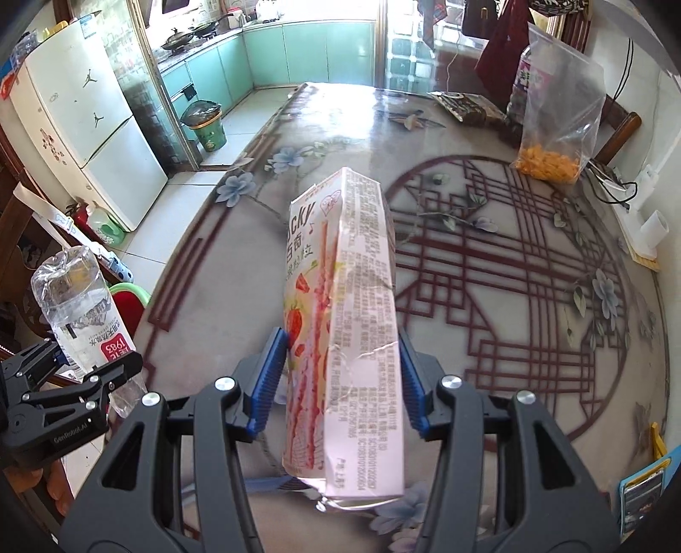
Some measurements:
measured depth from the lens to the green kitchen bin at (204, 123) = 1.457m
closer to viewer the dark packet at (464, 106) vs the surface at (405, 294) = The surface at (405, 294)
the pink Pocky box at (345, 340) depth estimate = 0.087m
